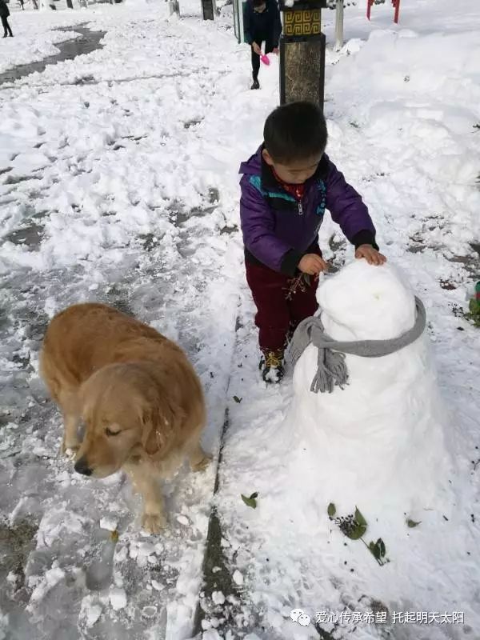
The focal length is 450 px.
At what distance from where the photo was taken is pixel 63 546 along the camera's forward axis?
238 cm

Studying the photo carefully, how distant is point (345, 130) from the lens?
643 cm

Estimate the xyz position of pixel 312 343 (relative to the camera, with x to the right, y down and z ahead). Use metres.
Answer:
(0.35, 0.11, 2.17)

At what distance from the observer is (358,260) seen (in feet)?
6.61

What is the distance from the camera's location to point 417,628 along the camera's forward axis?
193 centimetres

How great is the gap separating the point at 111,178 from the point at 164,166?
0.73 metres

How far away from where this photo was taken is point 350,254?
425 cm

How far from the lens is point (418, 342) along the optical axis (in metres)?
1.99

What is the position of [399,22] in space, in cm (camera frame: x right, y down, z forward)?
(434, -807, 1228)

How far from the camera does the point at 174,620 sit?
2041mm

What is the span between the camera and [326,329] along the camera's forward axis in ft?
6.84

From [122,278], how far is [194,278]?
2.30 ft

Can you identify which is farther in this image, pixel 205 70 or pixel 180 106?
pixel 205 70

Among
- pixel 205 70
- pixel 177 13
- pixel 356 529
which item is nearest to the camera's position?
pixel 356 529

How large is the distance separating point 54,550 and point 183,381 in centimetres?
114

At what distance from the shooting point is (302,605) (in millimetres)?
2023

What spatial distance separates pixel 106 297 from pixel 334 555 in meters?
2.86

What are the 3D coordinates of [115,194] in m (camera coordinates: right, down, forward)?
(-1.53, -1.55, 5.57)

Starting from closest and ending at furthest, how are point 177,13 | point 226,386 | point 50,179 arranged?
point 226,386 → point 50,179 → point 177,13

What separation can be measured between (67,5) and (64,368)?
162 ft

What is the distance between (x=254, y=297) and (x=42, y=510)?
1.81 metres

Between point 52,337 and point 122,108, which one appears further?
point 122,108
